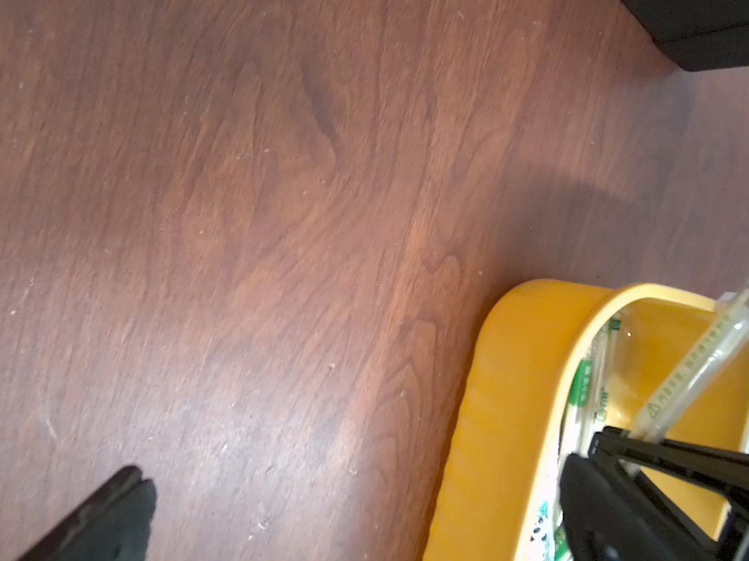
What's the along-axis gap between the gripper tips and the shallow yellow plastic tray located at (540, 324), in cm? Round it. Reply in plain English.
The remaining forward travel before the fingers are even with the shallow yellow plastic tray located at (540, 324) is 10 cm.

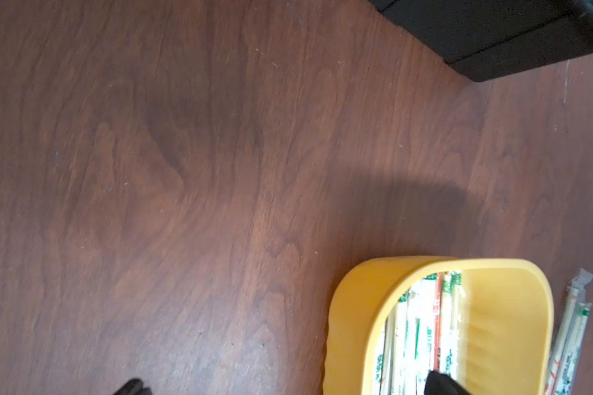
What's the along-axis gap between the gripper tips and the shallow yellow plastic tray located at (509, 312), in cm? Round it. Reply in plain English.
The remaining forward travel before the fingers are even with the shallow yellow plastic tray located at (509, 312) is 11 cm.

